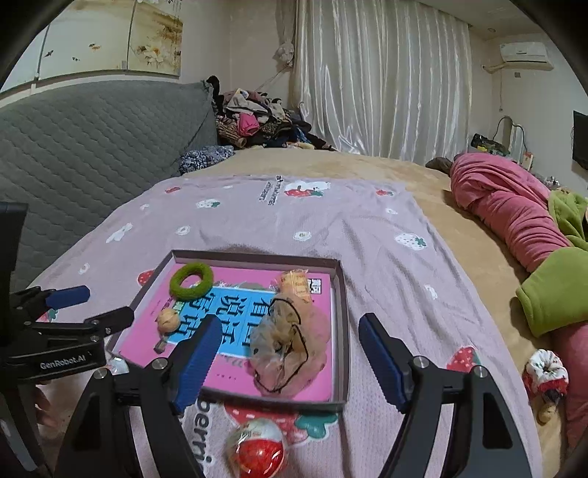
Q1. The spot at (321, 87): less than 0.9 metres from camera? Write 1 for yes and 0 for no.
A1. 0

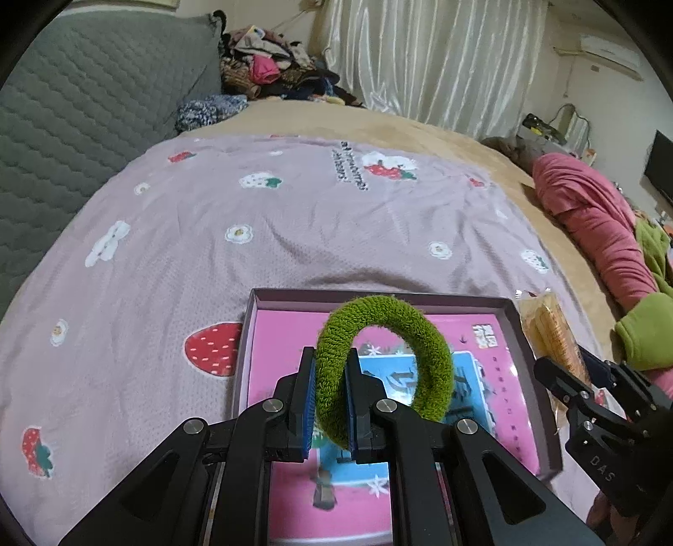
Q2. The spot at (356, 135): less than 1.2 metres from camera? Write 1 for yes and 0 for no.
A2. 1

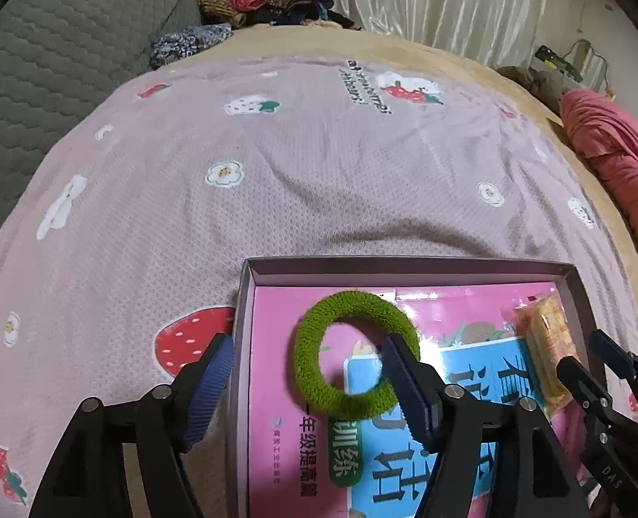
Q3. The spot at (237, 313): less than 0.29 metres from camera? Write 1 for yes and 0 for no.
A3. 1

